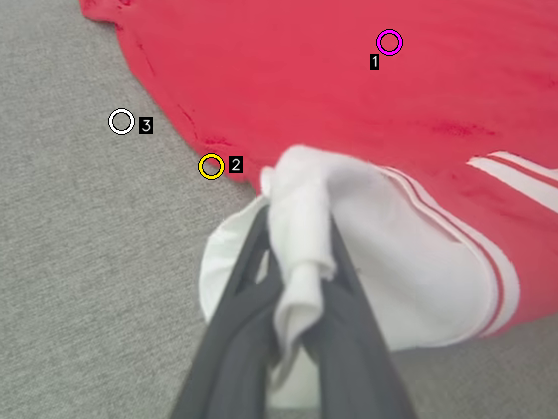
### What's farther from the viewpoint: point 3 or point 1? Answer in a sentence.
In this photo, of point 3 and point 1, the more distant one is point 1.

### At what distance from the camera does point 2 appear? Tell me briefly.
The picture puts point 2 at a depth of 238 mm.

